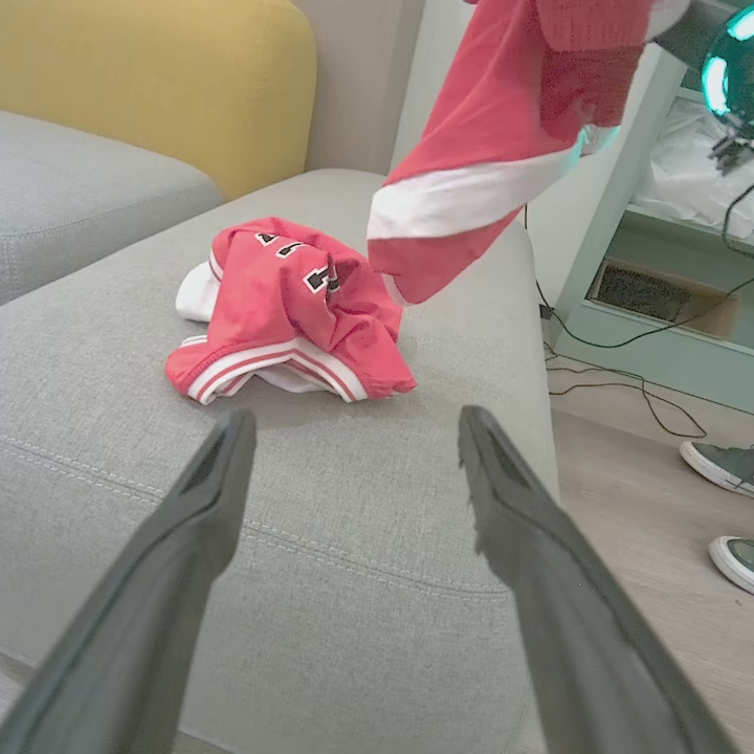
Operator: Between the jersey and the red garment, which is at greater depth?
Robot: The jersey is more distant.
Operator: The jersey, length end to end? I need it in m. No need to be exact.
Robot: My estimate is 0.19 metres.
Operator: Find the true width of the jersey. I need it in m. No need to be exact.
Robot: Looks like 0.13 metres.
